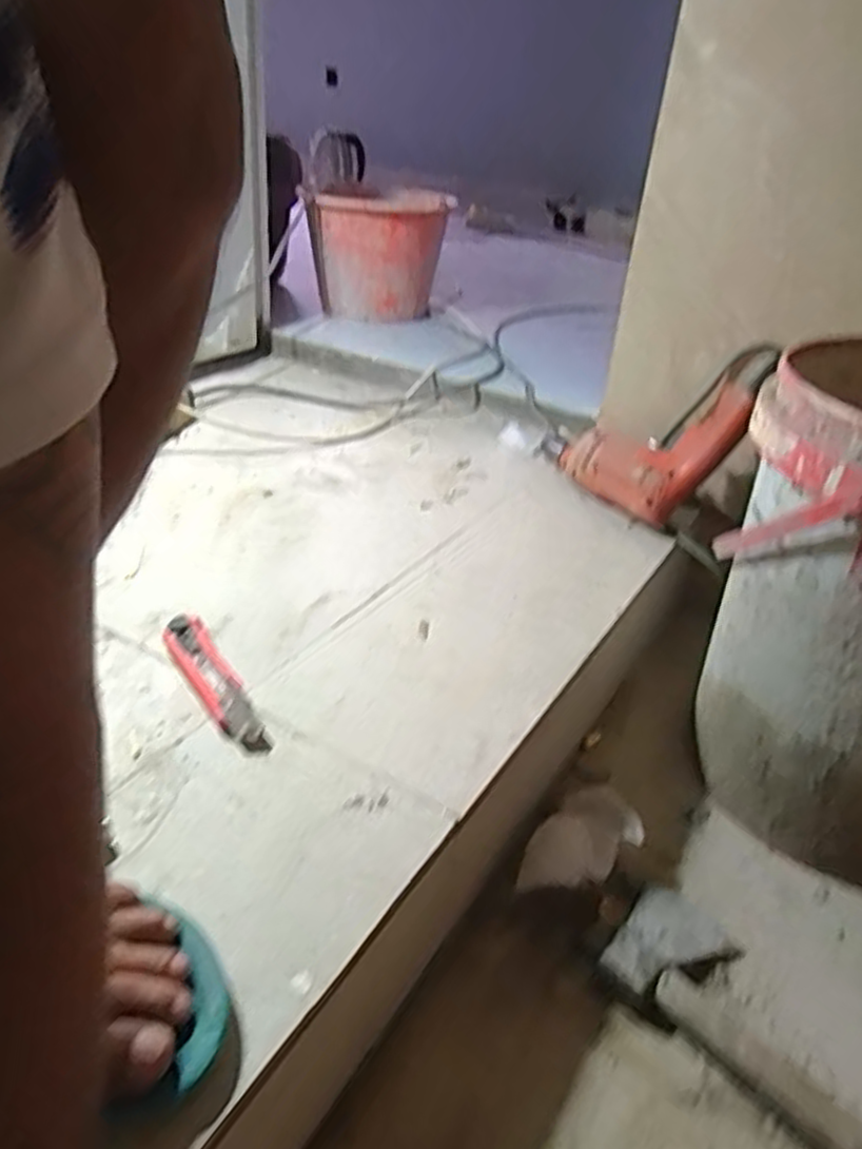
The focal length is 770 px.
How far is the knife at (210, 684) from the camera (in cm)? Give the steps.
Edge pixels: (172, 619), (260, 755)
Physical size across the line of sight ≈ 12.3 cm
Apparent size = √((260 − 172)² + (755 − 619)²) = 162 px
Distance from the camera = focal length × physical size ÷ apparent size = 770 × 12.3 ÷ 162 = 58.5 cm
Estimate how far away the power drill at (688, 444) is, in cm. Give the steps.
Edge pixels: (548, 457), (780, 350)
Physical size across the line of sight ≈ 29.3 cm
Apparent size = √((780 − 548)² + (457 − 350)²) = 255 px
Distance from the camera = focal length × physical size ÷ apparent size = 770 × 29.3 ÷ 255 = 88.5 cm
